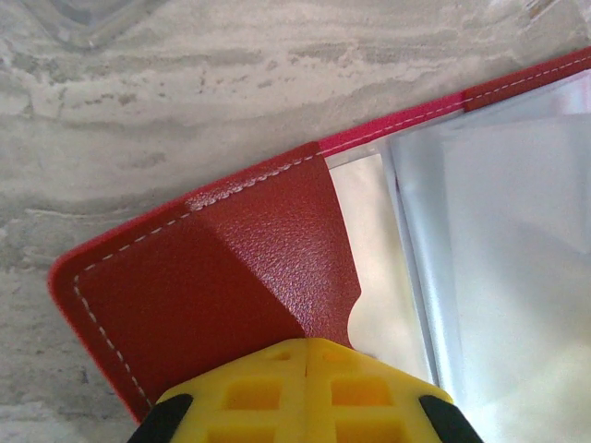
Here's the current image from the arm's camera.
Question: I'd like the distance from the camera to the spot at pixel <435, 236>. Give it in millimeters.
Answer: 99

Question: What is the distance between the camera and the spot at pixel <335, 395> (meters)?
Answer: 0.069

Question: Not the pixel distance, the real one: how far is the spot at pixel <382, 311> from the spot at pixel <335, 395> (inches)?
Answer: 1.4

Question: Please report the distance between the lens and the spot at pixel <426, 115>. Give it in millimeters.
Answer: 93

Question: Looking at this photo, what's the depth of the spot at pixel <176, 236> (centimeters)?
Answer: 7.5

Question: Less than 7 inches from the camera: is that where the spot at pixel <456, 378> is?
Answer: yes

